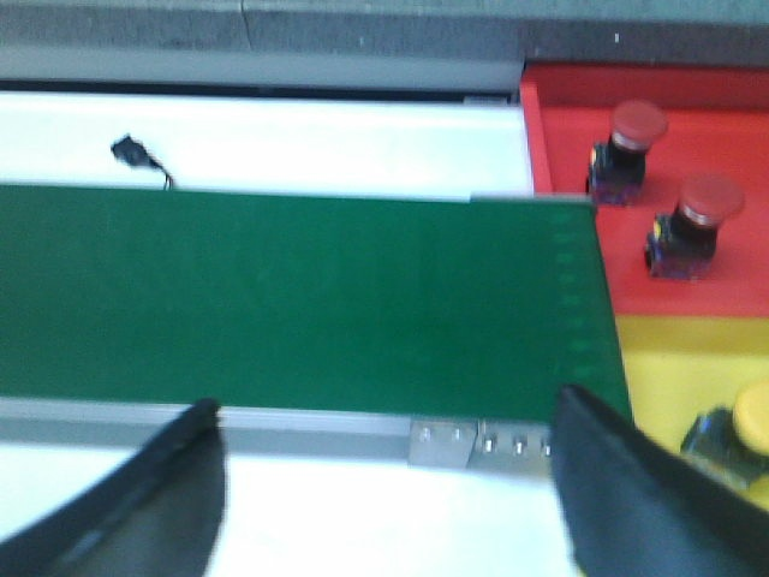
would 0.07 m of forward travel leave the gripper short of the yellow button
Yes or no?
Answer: yes
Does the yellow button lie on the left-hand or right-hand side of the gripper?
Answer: Going by the photo, right.
